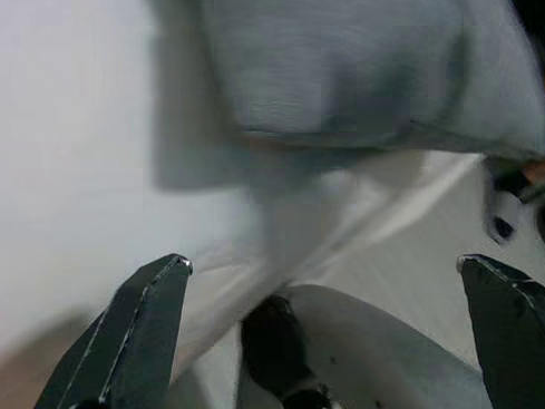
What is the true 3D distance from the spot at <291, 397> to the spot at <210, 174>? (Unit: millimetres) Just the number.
261
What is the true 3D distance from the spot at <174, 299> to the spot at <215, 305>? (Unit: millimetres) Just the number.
100
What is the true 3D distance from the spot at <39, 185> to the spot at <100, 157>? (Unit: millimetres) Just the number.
22
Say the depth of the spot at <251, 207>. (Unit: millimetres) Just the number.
192
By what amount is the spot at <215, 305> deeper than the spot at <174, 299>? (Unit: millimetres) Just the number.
97
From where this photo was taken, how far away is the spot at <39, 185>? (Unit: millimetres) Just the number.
135
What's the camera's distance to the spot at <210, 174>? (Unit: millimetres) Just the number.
177
